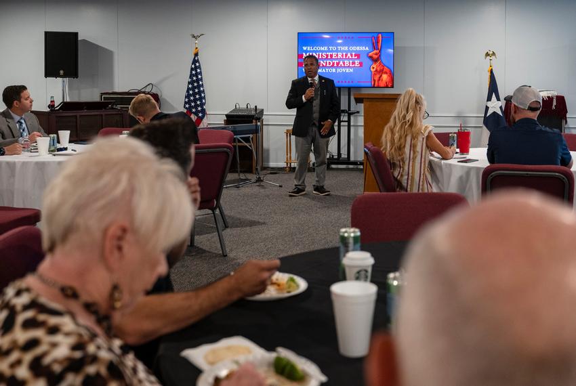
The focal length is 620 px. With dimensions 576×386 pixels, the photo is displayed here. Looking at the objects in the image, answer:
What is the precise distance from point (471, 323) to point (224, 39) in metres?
10.0

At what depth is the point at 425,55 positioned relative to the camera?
384 inches

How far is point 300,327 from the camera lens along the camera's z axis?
144cm

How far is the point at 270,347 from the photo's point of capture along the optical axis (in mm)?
1338

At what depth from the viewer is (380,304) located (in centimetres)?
158

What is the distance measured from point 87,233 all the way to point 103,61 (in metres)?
9.94

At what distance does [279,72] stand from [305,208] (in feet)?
13.1

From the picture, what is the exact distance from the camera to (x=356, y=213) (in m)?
2.40

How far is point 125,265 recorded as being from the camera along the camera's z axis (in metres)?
0.98

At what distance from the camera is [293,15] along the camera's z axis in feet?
32.5

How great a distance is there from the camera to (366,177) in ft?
21.9

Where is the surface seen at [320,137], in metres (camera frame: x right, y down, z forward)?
(0.39, -0.66, 7.50)

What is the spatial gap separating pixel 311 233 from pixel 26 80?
23.2 ft

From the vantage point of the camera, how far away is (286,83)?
32.9 ft

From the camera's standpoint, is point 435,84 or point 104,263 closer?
point 104,263

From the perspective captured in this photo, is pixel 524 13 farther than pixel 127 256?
Yes

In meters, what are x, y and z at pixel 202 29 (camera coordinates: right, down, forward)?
(-1.38, -2.64, 10.05)

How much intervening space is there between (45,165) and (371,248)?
2979mm

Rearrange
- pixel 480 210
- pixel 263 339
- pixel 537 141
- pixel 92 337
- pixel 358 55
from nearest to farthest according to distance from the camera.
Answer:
pixel 480 210 < pixel 92 337 < pixel 263 339 < pixel 537 141 < pixel 358 55

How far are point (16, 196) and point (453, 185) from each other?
9.98ft

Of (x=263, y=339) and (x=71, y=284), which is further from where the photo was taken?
(x=263, y=339)

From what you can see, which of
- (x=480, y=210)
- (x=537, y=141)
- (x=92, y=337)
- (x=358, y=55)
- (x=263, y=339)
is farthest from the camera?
(x=358, y=55)

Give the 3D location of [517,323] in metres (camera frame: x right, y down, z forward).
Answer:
(0.13, 0.07, 0.35)
